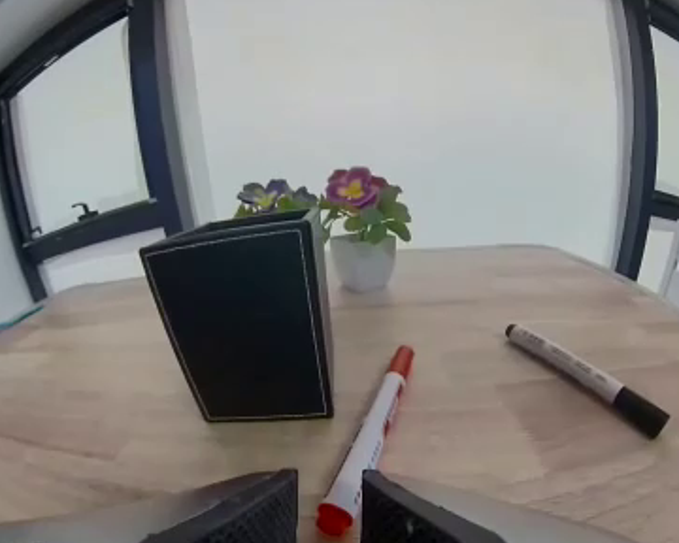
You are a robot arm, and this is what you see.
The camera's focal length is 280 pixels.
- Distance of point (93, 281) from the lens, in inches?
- Point (93, 281) sits about 38.8 in away.
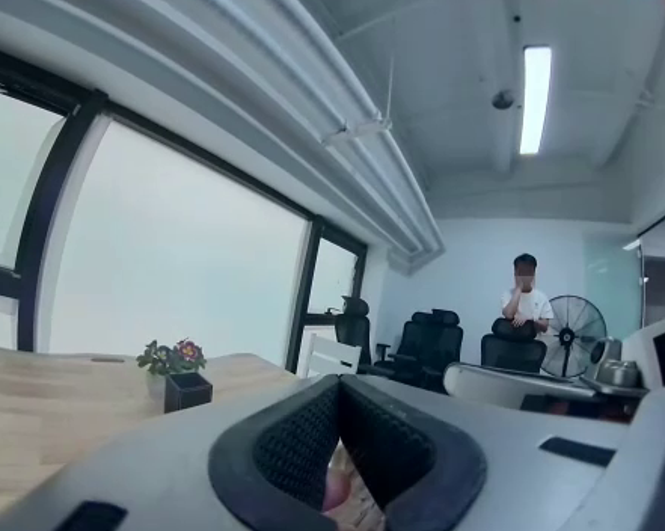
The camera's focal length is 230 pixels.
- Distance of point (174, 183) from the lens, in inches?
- Point (174, 183) sits about 41.2 in away.
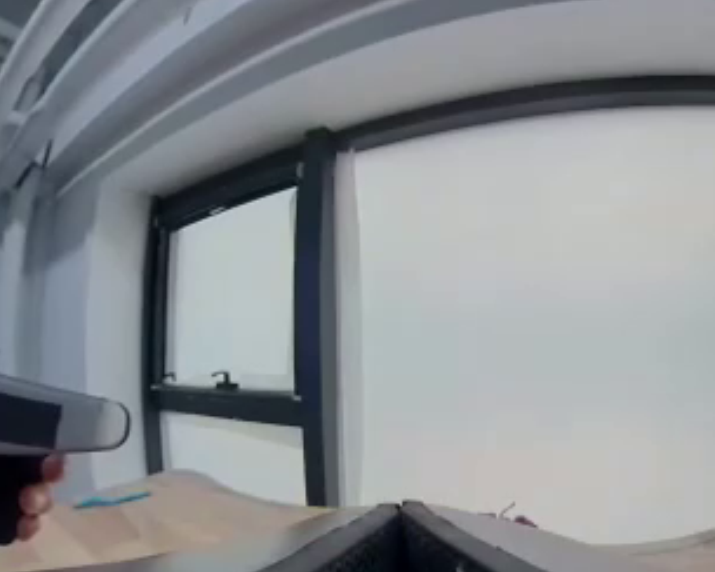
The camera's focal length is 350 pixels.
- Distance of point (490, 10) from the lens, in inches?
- Point (490, 10) sits about 26.2 in away.
